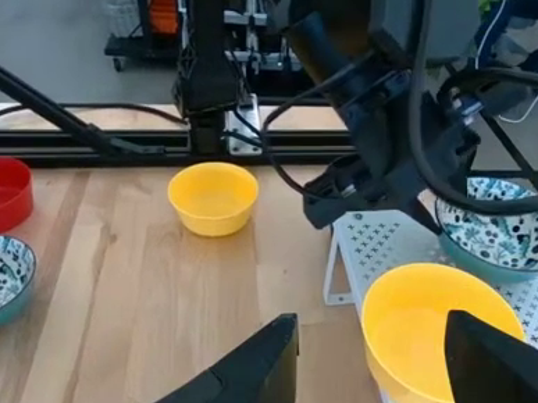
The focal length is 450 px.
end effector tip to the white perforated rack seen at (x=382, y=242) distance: 33.4 centimeters
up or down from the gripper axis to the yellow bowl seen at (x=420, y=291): down
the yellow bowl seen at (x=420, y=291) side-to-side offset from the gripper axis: 6.7 centimeters right
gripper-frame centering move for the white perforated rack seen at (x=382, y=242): 4.5 centimeters right / 8.9 centimeters down
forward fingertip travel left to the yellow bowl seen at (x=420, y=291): 23.9 centimeters
